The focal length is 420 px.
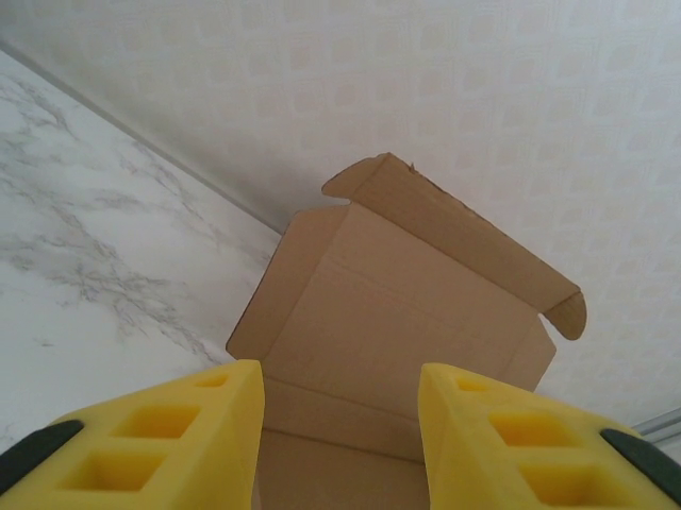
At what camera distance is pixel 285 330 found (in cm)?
33.1

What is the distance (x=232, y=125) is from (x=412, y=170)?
30.0 cm

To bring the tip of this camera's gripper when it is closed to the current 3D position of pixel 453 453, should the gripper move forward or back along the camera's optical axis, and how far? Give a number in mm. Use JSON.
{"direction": "back", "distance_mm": 27}

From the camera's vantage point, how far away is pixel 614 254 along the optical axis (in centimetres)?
56.2

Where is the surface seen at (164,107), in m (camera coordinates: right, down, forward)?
(-0.216, -0.180, 0.511)

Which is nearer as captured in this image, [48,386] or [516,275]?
[48,386]

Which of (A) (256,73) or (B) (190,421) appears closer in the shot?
(B) (190,421)

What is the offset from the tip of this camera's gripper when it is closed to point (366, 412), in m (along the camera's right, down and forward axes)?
(0.024, 0.117, 0.287)

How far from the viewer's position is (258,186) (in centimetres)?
56.2

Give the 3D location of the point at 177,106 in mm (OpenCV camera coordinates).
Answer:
(-199, -180, 508)

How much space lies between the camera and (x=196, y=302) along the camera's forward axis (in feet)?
1.33

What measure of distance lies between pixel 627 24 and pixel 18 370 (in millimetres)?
594

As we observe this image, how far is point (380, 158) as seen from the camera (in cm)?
28.8

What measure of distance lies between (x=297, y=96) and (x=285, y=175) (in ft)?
0.35

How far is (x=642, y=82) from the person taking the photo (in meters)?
0.43

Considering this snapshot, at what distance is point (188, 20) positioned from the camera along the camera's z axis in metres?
0.45

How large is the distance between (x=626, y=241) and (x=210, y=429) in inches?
24.80

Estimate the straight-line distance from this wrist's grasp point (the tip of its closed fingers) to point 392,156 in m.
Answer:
0.22

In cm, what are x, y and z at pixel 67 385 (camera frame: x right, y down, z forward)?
(-19.0, 9.3, 28.9)

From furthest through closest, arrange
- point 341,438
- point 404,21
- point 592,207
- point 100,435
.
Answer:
point 592,207 > point 404,21 > point 341,438 > point 100,435

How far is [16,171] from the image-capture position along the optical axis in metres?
0.37

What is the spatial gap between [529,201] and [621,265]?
0.17 metres

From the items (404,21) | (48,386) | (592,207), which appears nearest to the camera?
(48,386)

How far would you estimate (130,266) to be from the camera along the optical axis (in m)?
0.38

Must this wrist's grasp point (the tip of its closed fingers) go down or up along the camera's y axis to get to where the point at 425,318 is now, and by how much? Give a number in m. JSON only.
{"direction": "down", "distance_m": 0.030}

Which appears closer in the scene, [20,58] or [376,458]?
[376,458]

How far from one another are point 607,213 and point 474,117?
221 mm
